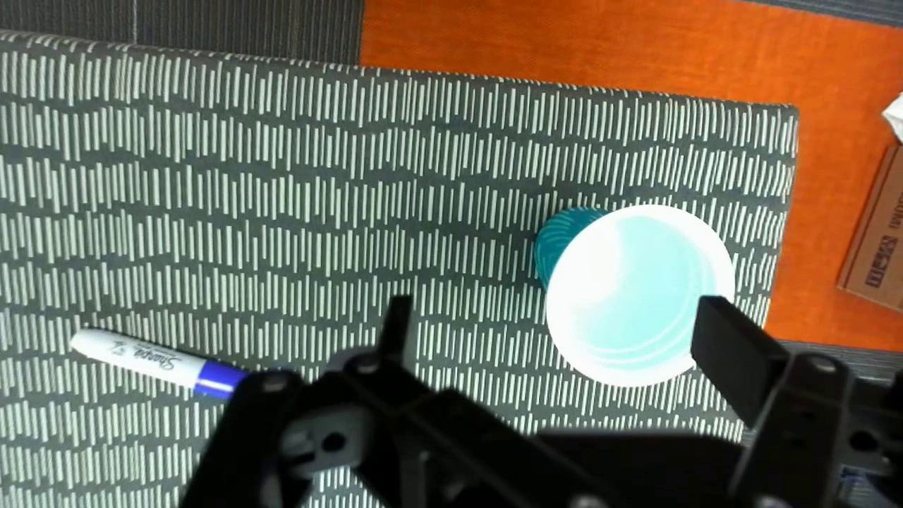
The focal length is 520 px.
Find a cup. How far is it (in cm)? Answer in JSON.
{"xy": [631, 262], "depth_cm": 29.4}
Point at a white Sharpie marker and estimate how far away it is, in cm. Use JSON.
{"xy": [195, 372], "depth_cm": 35.7}
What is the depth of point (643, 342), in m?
0.288
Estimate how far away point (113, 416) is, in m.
0.372
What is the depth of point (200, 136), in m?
0.334
